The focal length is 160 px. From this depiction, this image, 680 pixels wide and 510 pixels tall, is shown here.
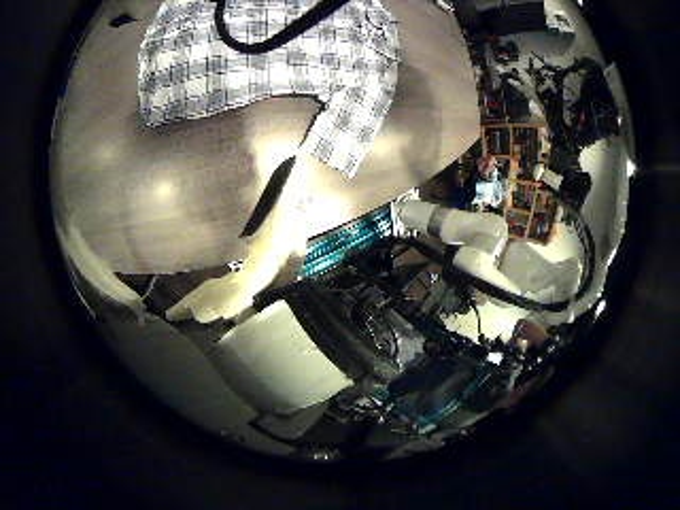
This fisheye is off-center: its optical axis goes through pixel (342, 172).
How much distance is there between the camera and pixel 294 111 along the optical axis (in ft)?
0.798

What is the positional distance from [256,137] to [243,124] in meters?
0.027

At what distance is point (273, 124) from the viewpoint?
23.0 cm

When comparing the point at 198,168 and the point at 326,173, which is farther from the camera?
the point at 326,173

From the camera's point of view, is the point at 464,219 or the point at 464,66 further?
the point at 464,66

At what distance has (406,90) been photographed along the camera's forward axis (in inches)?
14.08

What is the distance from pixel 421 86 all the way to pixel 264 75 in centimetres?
39.4

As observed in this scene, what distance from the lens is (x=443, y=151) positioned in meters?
0.456

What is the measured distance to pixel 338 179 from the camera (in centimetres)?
29.3

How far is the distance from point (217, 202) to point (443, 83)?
2.202 feet

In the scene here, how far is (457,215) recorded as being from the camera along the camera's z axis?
34.5cm

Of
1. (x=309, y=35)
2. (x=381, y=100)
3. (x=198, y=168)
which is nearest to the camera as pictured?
(x=198, y=168)

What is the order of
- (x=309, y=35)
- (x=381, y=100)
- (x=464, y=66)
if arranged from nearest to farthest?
(x=309, y=35), (x=381, y=100), (x=464, y=66)

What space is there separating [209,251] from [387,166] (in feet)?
1.237

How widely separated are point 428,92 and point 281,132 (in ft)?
1.359

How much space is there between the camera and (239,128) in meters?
0.207

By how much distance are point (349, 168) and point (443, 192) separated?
2130mm

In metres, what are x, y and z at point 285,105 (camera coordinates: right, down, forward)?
(-0.090, -0.106, 0.236)

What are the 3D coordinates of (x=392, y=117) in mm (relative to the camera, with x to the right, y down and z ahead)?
(110, -121, 340)

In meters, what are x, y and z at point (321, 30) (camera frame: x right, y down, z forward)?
(-0.039, -0.269, 0.241)

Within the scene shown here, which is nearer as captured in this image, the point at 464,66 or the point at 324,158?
the point at 324,158

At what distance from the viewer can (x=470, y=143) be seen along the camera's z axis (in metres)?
0.579

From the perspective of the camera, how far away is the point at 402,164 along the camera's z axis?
368mm
